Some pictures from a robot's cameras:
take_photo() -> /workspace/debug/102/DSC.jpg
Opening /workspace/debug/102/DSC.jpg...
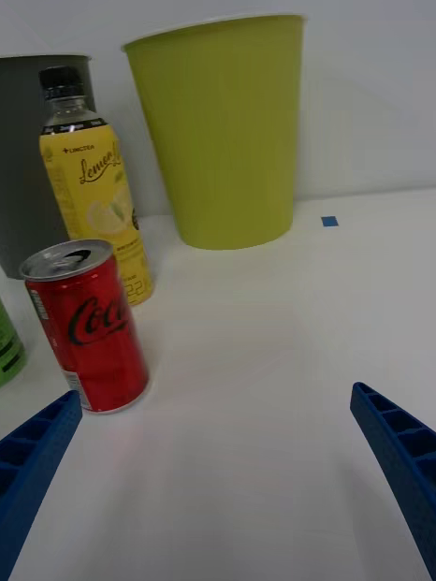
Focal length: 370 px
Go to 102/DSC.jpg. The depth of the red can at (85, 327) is 20.5 centimetres.
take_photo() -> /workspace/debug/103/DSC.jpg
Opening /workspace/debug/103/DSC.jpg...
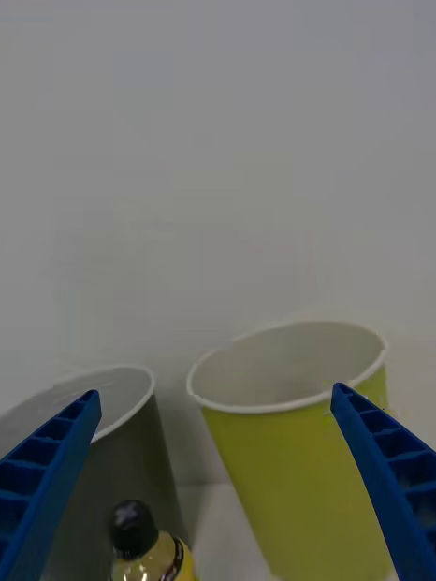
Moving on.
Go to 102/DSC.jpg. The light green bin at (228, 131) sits 38.1 centimetres from the camera.
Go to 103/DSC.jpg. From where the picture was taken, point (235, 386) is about 46.2 centimetres away.
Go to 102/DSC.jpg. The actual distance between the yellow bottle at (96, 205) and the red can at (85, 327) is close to 14.0 centimetres.
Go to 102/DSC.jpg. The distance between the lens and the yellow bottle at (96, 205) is 30.6 centimetres.
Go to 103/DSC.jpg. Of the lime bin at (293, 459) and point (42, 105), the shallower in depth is the lime bin at (293, 459).
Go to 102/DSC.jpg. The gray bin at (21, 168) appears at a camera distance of 38.1 centimetres.
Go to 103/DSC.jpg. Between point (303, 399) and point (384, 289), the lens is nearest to point (303, 399).
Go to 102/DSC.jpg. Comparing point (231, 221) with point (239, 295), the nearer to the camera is point (239, 295).
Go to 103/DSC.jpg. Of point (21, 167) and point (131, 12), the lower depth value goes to point (131, 12).
